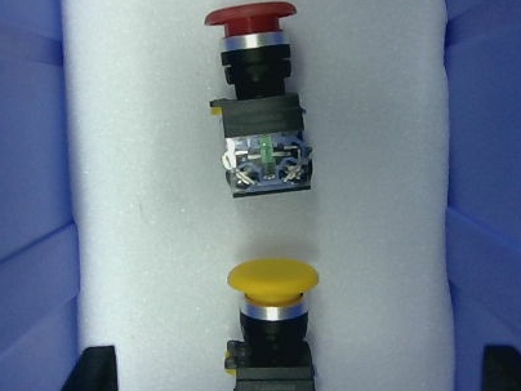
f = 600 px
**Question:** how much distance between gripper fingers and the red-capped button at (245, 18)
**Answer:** Around 0.133 meters.

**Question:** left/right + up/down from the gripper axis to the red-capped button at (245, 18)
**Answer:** Left: 0.018 meters and up: 0.097 meters.

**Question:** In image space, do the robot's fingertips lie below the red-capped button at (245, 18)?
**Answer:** Yes.

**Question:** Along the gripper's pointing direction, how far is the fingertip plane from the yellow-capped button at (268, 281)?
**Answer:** Around 0.088 meters.

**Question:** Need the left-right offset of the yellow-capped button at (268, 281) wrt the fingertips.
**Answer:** Left: 0.009 meters.

